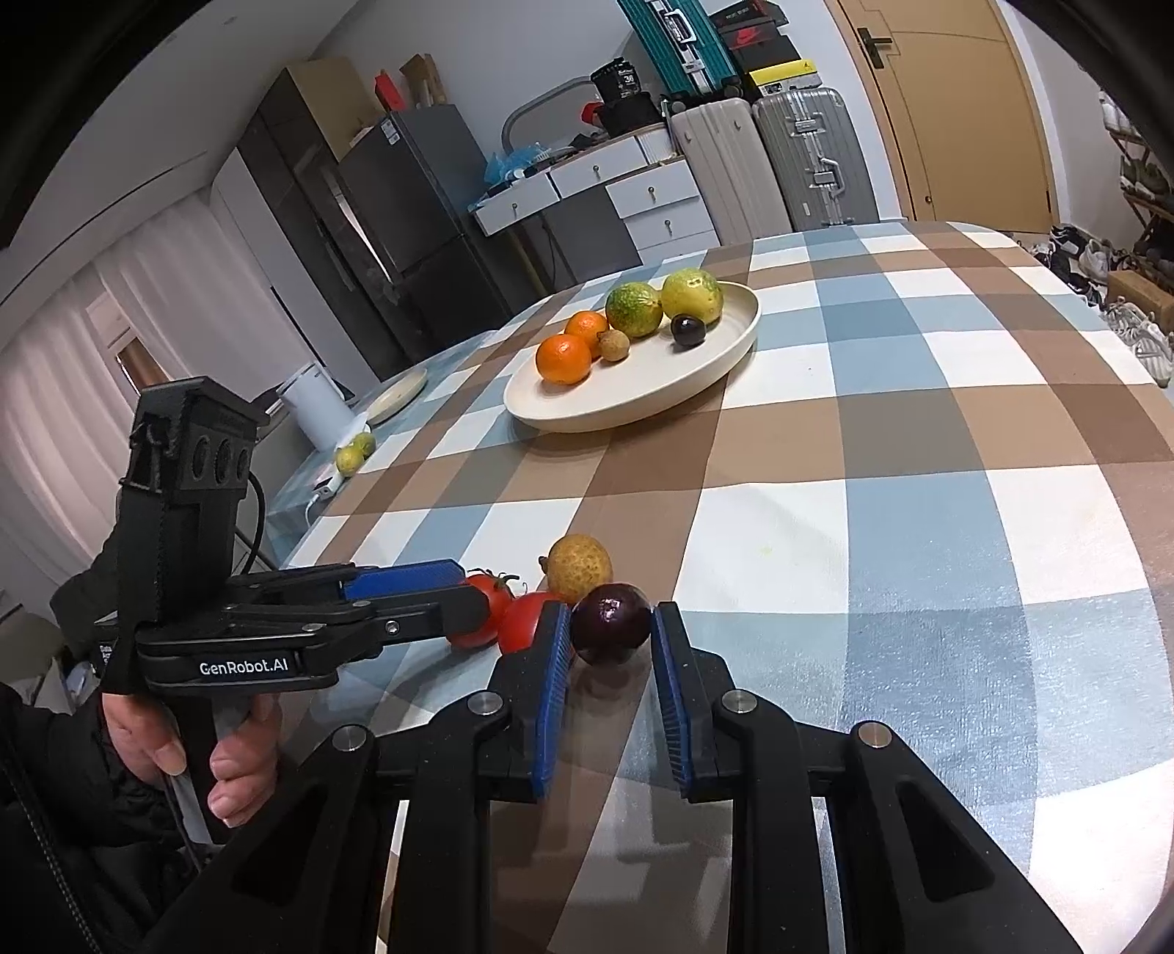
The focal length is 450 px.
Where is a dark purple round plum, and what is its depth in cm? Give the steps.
Location: (611, 622)
Endpoints: (607, 583), (613, 663)
Size in pixels = sqrt((613 - 607)^2 + (663 - 583)^2) = 80 px
Actual size ≈ 2.3 cm
Distance from the camera = focal length * actual size / size in pixels = 450 * 2.3 / 80 = 12.9 cm
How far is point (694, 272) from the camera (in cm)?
29.2
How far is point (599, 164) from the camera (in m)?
1.362
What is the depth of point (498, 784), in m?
0.065
